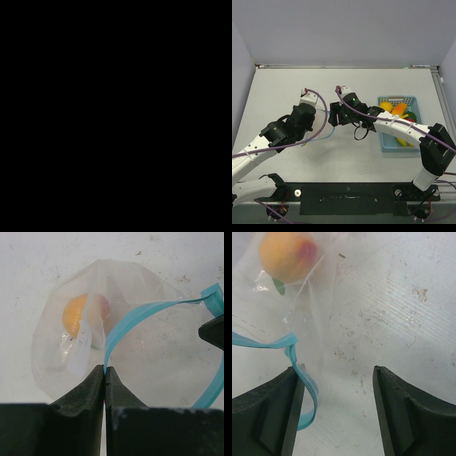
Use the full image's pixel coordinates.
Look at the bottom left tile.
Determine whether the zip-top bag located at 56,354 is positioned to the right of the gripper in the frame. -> Nope.
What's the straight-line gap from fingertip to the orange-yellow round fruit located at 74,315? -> The orange-yellow round fruit located at 74,315 is 8.1 inches away.
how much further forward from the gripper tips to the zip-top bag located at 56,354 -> 5.8 inches more.
